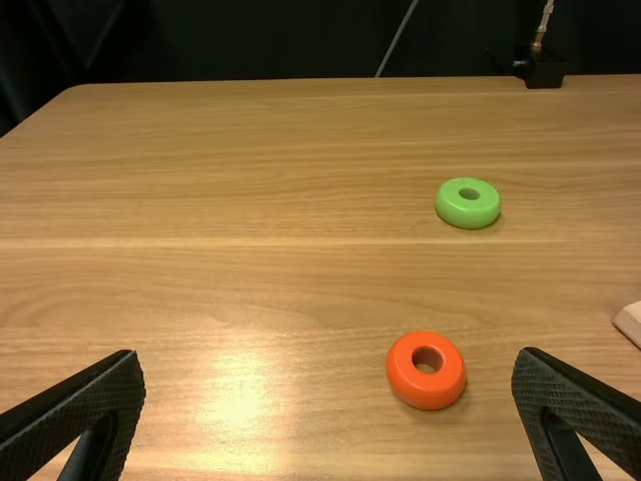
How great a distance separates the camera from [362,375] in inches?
8.94

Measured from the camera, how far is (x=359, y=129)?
45.4 centimetres

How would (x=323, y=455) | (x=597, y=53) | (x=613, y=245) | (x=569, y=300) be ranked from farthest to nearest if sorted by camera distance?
(x=597, y=53)
(x=613, y=245)
(x=569, y=300)
(x=323, y=455)

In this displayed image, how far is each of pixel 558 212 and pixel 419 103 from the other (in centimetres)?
23.9

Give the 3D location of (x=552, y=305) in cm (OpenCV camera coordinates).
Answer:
(15.3, 4.5, 26.1)

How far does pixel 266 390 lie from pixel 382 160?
0.261 metres

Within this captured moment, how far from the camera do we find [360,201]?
35.2cm

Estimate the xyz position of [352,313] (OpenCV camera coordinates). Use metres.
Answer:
(0.019, 0.050, 0.261)

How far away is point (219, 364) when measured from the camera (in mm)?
235

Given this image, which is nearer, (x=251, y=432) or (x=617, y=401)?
(x=617, y=401)

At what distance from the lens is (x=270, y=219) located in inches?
13.21

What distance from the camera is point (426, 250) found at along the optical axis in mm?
304

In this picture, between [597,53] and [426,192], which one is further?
[597,53]

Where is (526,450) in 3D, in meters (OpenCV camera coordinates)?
(0.101, 0.106, 0.194)

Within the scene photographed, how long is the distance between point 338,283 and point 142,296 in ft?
0.456

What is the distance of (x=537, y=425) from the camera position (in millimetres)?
73

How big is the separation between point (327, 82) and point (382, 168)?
236mm

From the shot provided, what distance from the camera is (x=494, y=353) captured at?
0.773ft

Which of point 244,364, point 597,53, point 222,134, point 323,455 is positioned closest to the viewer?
point 323,455

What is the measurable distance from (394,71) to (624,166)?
367 millimetres

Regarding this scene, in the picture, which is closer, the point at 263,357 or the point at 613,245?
the point at 263,357

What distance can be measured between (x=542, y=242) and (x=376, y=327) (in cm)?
15.9

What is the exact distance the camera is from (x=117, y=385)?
2.86 inches
